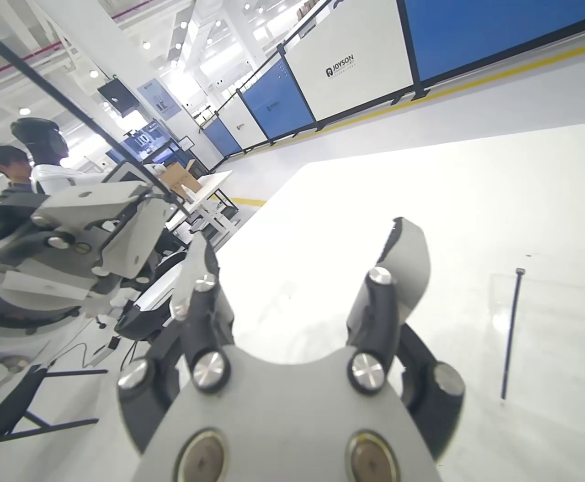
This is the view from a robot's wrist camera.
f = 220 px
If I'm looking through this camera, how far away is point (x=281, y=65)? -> 258.0 cm
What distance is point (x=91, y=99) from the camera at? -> 453.6 cm
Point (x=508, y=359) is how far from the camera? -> 16.1 cm
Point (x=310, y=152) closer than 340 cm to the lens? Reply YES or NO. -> YES
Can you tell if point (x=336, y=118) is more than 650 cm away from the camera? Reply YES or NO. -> NO
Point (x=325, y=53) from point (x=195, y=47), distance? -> 411.5 cm
